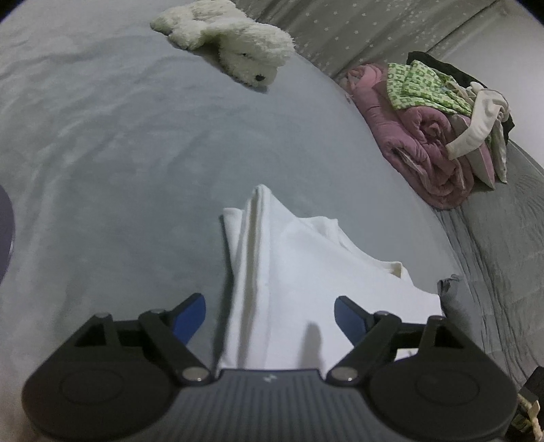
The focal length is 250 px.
From where this photo was taken, how far away is the surface at 264,69 in mm? Answer in a sentence.
The camera is 365 mm from the surface at 264,69.

Okay, the surface at 210,268 versus the surface at 362,189: which one's closer to the camera? Answer in a sentence.
The surface at 210,268 sits closer.

In terms of distance from the camera, does the surface at 376,100 exceed the surface at 449,342?
yes

How far do you reckon the surface at 376,100 is from the surface at 264,69 in mm? Tell me briefly.
Around 811 mm, point to point.

Compare the depth of the surface at 198,209 and the surface at 250,24. Which is farther? Tell me briefly.
Probably the surface at 250,24.

Can you measure the surface at 250,24 to the surface at 449,342 in mm? Tell me briefly.
Around 458 mm.

